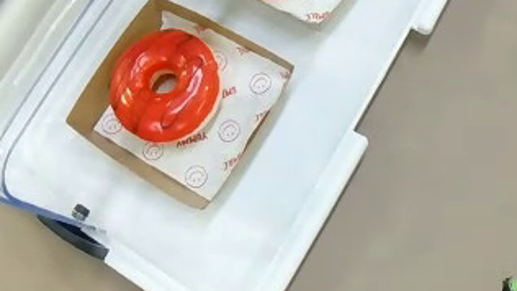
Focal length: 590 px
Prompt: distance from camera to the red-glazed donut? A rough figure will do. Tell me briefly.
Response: About 0.44 meters from the camera.

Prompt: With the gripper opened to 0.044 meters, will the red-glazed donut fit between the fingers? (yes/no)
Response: no

